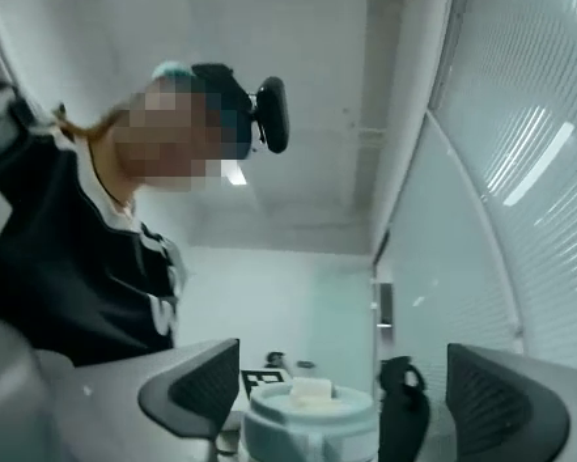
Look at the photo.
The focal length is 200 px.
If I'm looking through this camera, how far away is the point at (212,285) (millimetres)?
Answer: Roughly 2778 millimetres.
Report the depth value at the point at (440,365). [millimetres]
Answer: Somewhere near 561 millimetres.
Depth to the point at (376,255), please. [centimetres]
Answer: It's 225.6 centimetres away.
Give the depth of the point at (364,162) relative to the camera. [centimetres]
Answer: Around 240.4 centimetres.
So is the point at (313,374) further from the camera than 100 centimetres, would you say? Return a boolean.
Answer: true
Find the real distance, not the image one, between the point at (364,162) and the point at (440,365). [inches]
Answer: 94.1 inches or so.
